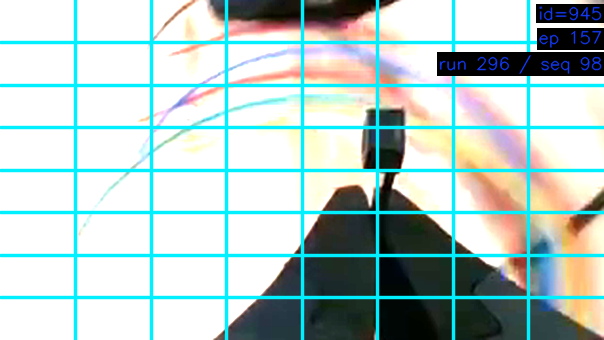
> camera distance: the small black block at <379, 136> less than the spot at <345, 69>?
yes
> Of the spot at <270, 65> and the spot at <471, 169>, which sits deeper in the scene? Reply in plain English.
My answer is the spot at <270, 65>.
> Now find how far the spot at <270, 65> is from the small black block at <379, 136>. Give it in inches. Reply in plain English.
approx 7.5 inches
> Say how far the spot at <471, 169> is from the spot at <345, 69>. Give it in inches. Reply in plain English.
Around 2.9 inches, point to point.
